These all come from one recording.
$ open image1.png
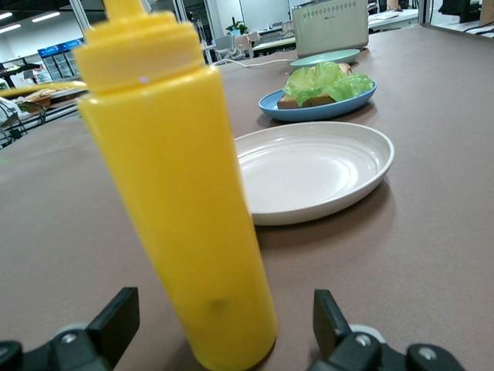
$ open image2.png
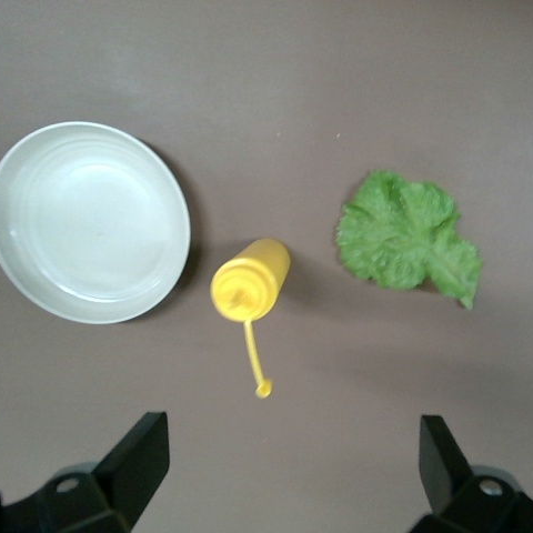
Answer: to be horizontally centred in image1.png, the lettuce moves left.
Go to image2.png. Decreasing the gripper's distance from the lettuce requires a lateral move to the right.
